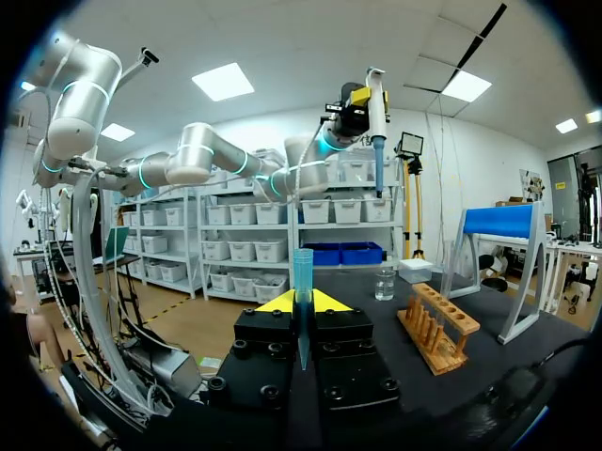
The spot at (195, 147) sits 48 centimetres from the camera.
The spot at (396, 85) has a depth from the camera of 190 centimetres.
Taking depth into account, the spot at (436, 178) and the spot at (447, 147) are 62 centimetres apart.
As far as I can tell, the spot at (447, 147) is 234 centimetres from the camera.
